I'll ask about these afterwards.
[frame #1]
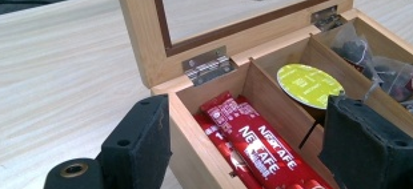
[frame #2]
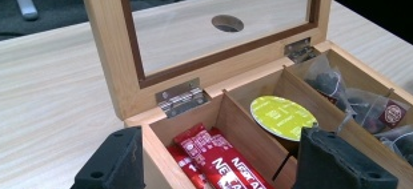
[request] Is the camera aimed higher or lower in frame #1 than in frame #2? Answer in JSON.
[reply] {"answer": "lower"}
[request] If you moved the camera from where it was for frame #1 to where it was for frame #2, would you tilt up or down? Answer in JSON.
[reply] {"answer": "up"}
